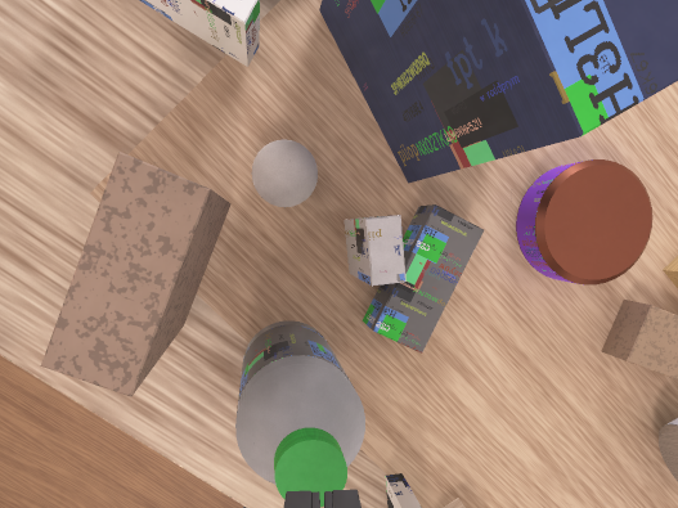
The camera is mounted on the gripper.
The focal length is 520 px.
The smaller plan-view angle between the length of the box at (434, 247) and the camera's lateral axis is 64 deg.
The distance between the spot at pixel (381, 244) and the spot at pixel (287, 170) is 0.075m.
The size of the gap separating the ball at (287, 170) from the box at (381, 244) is 0.030m.
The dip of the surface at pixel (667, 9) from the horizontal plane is 0 deg.
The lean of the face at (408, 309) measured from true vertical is 90 deg.
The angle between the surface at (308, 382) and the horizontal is 59 deg.
